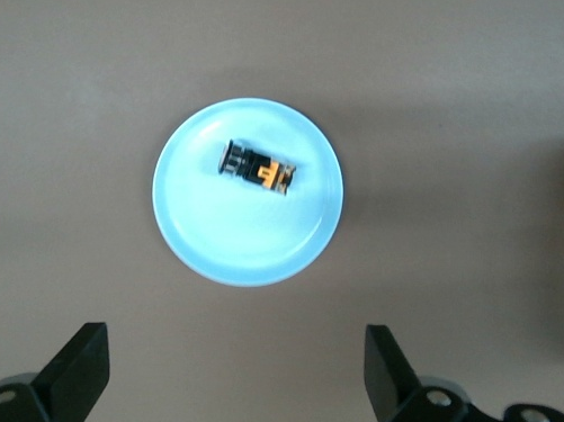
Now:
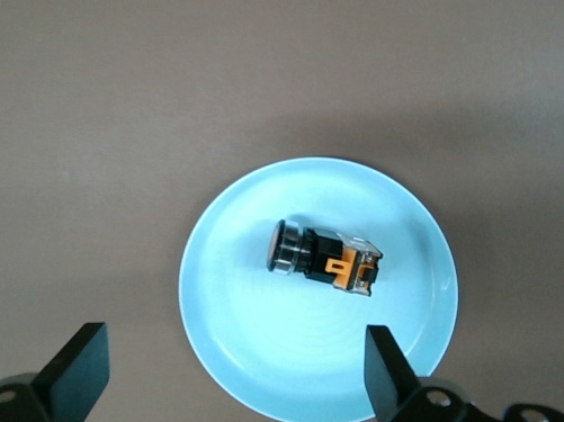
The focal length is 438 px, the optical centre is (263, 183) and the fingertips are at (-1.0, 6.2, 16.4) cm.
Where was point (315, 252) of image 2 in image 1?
[251, 163]
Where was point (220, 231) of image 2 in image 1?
[185, 145]
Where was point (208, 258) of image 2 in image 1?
[176, 164]
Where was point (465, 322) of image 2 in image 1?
[346, 222]
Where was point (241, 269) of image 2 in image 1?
[199, 173]
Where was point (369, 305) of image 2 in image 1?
[286, 203]
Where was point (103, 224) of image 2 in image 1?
[96, 135]
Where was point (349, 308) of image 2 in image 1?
[272, 204]
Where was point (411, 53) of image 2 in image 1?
[331, 34]
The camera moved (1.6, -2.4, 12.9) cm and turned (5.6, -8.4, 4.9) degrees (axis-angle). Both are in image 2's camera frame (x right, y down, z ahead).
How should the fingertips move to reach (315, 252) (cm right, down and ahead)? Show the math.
Same point in image 1: (251, 163)
Lens distortion: small
Corrected for the turn = (251, 163) rotated by (-5.6, 8.4, -4.9) degrees = (316, 204)
Shift in y = 204 − 252 = -48 px
Pixels from centre = 204 − 183 = 21 px
Depth = (focal length × move down − pixels from centre × move ahead) / shift = (438 × (-2.4) − 21 × 12.9) / (-48) = (-1051.2 − 270.9) / (-48) = -1322.1 / (-48) = 27.5 cm
Right of the camera = (x − centre x) × depth / focal length = (315 − 263) × 27.5 / 438 = 3.3 cm
Down from the camera = (y − centre y) × depth / focal length = (252 − 183) × 27.5 / 438 = 4.3 cm
From the fingertips = (right, down, depth) − fingertips = (3.3, 4.3, 27.5) − (-1.0, 6.2, 16.4) = (4.3, -1.9, 11.1) cm
Between the fingers? no
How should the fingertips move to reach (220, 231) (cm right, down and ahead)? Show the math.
Same point in image 1: (185, 145)
Lens distortion: small
Corrected for the turn = (185, 145) rotated by (-5.6, 8.4, -4.9) degrees = (249, 192)
Shift in y = 192 − 231 = -39 px
Pixels from centre = 192 − 183 = 9 px
Depth = (focal length × move down − pixels from centre × move ahead) / shift = (438 × (-2.4) − 9 × 12.9) / (-39) = (-1051.2 − 116.1) / (-39) = -1167.3 / (-39) = 29.9 cm
Right of the camera = (x − centre x) × depth / focal length = (220 − 263) × 29.9 / 438 = -2.9 cm
Down from the camera = (y − centre y) × depth / focal length = (231 − 183) × 29.9 / 438 = 3.3 cm
From the fingertips = (right, down, depth) − fingertips = (-2.9, 3.3, 29.9) − (-1.0, 6.2, 16.4) = (-1.9, -2.9, 13.5) cm
Between the fingers? no
